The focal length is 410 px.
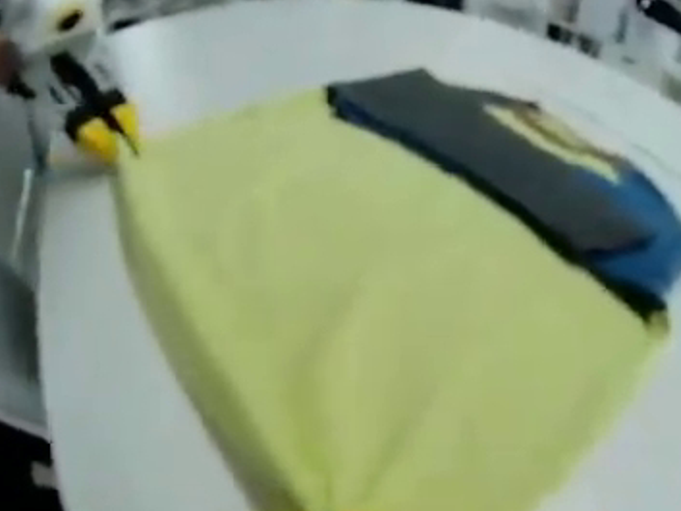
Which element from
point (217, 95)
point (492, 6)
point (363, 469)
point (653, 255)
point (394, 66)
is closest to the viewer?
point (363, 469)

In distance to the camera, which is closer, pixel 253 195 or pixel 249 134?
pixel 253 195

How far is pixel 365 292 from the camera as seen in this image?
171 mm

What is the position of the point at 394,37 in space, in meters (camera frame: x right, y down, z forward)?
(0.105, -0.415, 0.683)

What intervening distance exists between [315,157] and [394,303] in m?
0.141

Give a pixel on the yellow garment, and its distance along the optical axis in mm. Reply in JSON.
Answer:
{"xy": [392, 346], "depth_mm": 150}

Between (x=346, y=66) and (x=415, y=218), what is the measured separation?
1.167 ft

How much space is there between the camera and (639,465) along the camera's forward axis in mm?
114

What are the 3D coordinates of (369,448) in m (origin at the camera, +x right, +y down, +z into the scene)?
(0.010, 0.061, 0.118)

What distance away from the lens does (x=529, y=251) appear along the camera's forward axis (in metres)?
0.205

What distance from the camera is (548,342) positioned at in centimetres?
15.2

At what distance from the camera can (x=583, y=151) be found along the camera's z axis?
0.318 meters

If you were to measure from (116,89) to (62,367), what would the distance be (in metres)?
0.259

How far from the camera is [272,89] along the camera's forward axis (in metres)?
0.407

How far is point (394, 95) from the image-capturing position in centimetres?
37.5

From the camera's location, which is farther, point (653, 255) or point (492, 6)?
point (492, 6)

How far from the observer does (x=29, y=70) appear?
233mm

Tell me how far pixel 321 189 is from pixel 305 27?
69.2 cm
